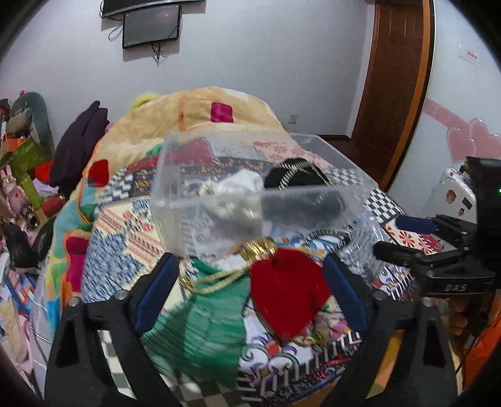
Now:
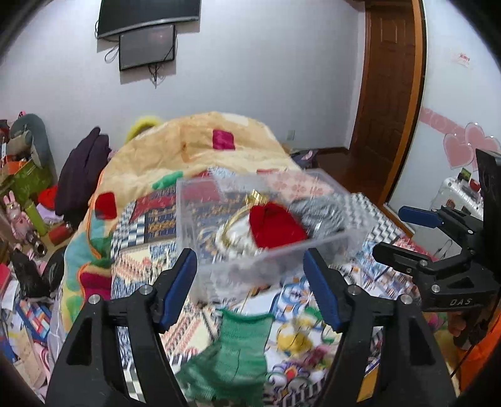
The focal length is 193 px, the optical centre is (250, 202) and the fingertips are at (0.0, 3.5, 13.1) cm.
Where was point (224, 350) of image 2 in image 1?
[195, 310]
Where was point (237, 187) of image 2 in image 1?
[231, 153]
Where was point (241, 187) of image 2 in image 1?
[235, 153]
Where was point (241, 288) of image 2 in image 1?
[222, 244]
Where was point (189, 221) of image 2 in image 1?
[176, 176]
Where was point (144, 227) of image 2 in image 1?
[130, 184]
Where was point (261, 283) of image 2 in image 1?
[245, 240]
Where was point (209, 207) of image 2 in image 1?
[199, 167]
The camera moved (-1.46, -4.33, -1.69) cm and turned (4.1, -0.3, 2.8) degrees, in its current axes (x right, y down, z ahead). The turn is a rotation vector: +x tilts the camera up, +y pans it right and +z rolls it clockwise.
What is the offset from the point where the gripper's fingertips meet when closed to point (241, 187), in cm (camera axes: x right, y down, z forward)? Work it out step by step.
Match in image 1: (235, 153)
Lens distortion: too large to triangulate
Depth by eye ≈ 31.5 cm
Right of the camera = (x - centre x) · depth / focal length = (241 - 250) · 31.5 / 193 = -1.5 cm
Down from the camera = (y - centre y) · depth / focal length = (187 - 202) · 31.5 / 193 = -2.4 cm
From the fingertips = (right, down, depth) - fingertips = (-1.5, -2.4, 31.5) - (0.0, 3.5, 13.1) = (-1.5, -5.9, 18.4) cm
Between the fingers? no
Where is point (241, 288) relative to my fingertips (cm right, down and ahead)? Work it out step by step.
Match in image 1: (222, 244)
Lens distortion: too large to triangulate
Depth by eye ≈ 20.7 cm
Right of the camera ≈ -1.1 cm
Down from the camera ≈ 9.9 cm
From the fingertips = (right, down, depth) - fingertips = (-1.1, 9.9, 20.7) - (0.0, 3.5, 13.1) = (-1.1, 6.4, 7.6) cm
Between the fingers? no
